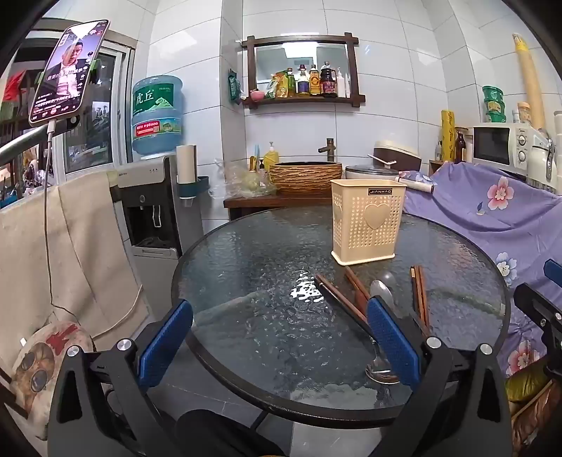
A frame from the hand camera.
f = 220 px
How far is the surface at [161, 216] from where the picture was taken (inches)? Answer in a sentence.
From the viewpoint of this photo, the surface at [161, 216] is 34.2 inches away.
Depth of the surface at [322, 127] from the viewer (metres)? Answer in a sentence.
From the viewpoint of this photo, the surface at [322, 127] is 1.248 metres away.
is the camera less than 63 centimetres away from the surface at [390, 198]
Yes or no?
Yes.
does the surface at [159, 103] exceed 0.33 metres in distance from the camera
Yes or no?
Yes.
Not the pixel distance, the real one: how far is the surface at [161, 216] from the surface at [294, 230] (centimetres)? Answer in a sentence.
The segment joining the surface at [161, 216] and the surface at [294, 230] has a length of 63.8 centimetres.
